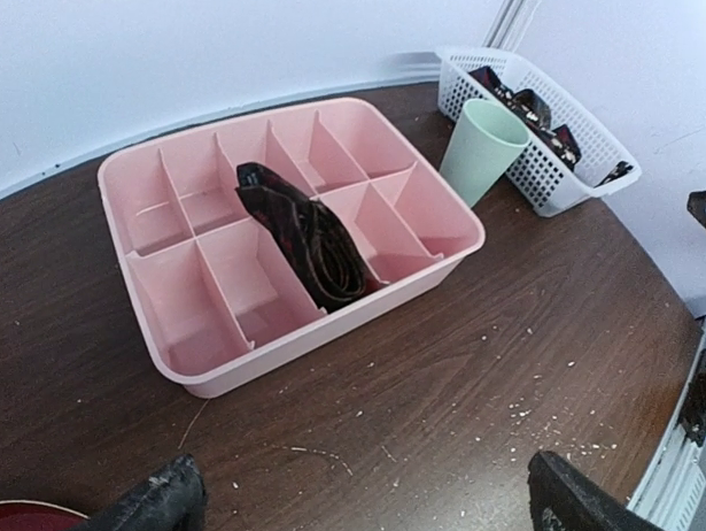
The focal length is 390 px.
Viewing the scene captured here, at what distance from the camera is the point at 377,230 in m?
0.389

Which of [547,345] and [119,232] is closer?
[119,232]

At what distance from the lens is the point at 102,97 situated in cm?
38.1

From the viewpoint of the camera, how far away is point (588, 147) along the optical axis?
0.608 metres

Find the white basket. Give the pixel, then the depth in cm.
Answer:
(558,167), 44.3 cm

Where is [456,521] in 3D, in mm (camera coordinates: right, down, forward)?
(89, 221, 276)

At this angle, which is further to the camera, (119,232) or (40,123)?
(40,123)

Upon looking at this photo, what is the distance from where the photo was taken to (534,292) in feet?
1.448

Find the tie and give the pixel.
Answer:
[311, 236]

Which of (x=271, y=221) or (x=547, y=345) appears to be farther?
(x=547, y=345)

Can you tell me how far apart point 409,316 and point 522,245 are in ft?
0.705

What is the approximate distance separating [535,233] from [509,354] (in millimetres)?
207

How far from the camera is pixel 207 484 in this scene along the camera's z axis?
0.254 metres

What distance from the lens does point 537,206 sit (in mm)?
520

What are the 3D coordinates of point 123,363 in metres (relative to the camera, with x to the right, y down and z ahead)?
(-0.200, 0.083, 0.288)

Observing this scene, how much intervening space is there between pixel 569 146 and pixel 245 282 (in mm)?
578

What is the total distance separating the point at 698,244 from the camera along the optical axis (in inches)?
20.21

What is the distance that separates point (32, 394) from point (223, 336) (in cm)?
19.2

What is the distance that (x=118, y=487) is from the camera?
9.12 inches
